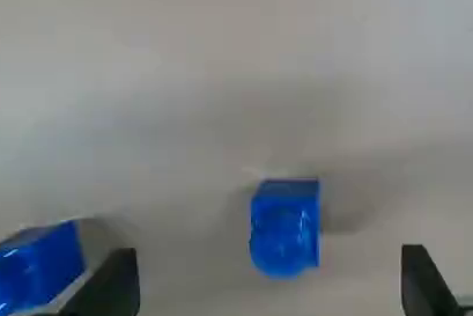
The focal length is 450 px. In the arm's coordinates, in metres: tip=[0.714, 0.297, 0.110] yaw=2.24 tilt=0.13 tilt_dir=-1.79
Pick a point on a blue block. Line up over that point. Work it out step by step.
Blue block: at (286, 205)
Where the gripper would land: (292, 202)
Gap right in the image ≈ -0.003 m
Gap up in the image ≈ -0.002 m
Image right, in the arm's axes = (cos(yaw), sin(yaw)) = (cos(2.24), sin(2.24)) = (-0.620, 0.784)
Image up, in the arm's axes = (-sin(yaw), cos(yaw)) = (-0.784, -0.620)
Move = gap right × image right + gap up × image up = -0.003 × (-0.620, 0.784) + (-0.002) × (-0.784, -0.620) = (0.003, -0.001) m
Goal = tip + move = (0.714, 0.297) + (0.003, -0.001) = (0.717, 0.296) m
Length of the move = √(0.003² + (-0.001)²) = 0.003 m
Lined up already (within 0.02 m)? 0.003 < 0.02, so yes
